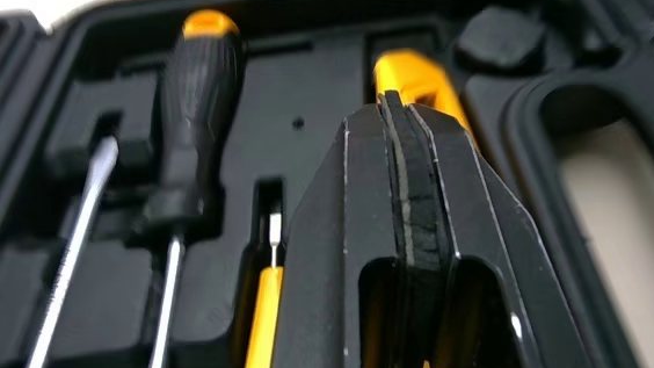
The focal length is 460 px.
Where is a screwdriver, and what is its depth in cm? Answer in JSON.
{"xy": [200, 83], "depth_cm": 14.1}
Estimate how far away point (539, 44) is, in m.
0.148
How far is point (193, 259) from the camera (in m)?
0.107
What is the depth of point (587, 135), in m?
0.135
